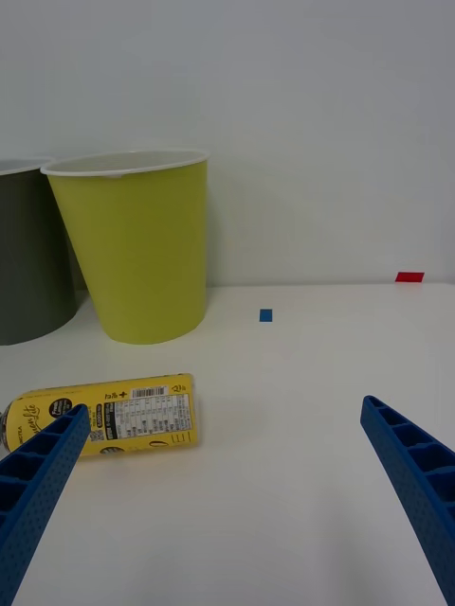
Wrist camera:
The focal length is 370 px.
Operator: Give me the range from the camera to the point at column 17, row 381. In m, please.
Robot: The z-distance from the camera to the point at column 17, row 381 is 0.447 metres.
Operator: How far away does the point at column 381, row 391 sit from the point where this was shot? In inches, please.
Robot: In camera coordinates, the point at column 381, row 391 has a depth of 15.8 inches.
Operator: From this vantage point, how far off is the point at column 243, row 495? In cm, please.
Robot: From where the picture was taken, the point at column 243, row 495 is about 30.2 centimetres away.
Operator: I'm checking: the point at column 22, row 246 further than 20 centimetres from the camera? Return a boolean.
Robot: true
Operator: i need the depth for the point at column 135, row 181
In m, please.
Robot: The point at column 135, row 181 has a depth from the camera of 0.389 metres.
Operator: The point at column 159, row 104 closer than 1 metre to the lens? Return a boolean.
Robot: true
